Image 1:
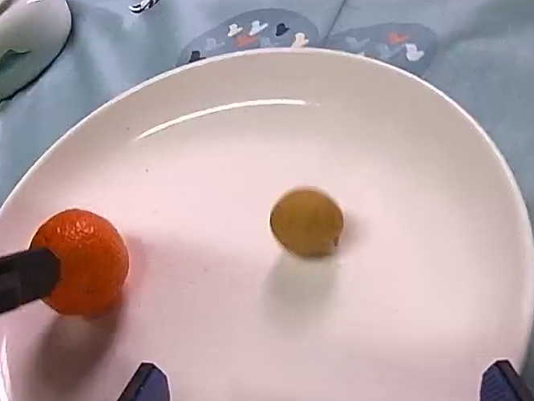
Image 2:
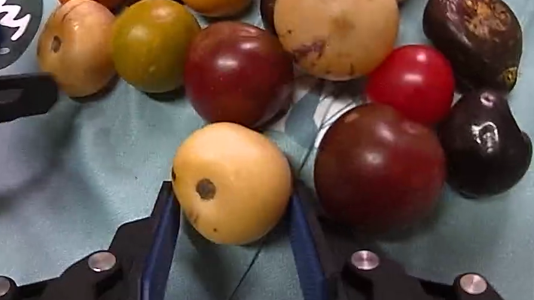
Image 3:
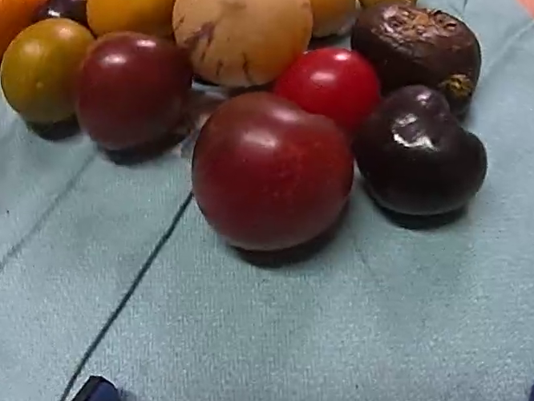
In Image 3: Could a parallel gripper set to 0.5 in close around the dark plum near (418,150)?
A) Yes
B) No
B) No
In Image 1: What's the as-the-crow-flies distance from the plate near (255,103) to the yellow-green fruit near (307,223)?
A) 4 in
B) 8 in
A) 4 in
